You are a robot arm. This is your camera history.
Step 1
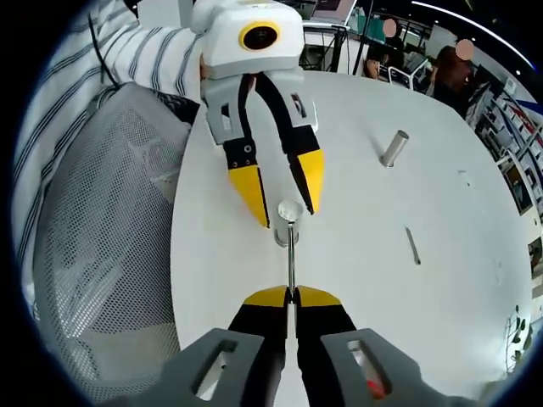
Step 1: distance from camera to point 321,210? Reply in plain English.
Roughly 8.3 inches from the viewpoint.
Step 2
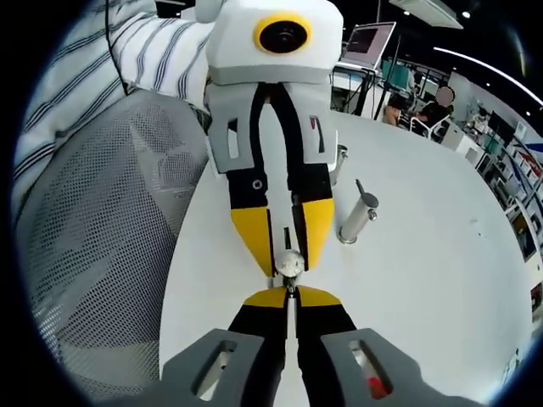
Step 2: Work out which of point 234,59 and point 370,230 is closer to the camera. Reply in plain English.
It's point 234,59.
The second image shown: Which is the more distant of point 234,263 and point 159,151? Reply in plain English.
Point 159,151, it's more distant.
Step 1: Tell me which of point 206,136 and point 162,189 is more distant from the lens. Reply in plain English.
Point 206,136 is further.
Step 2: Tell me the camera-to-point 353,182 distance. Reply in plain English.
Estimated at 10.7 inches.
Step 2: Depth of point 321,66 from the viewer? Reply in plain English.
Looks like 3.2 inches.
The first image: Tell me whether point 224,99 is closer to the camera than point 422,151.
Yes
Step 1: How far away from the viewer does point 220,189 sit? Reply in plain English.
It's 8.7 inches away.
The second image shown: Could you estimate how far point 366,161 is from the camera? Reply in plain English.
Maybe 12.7 inches.
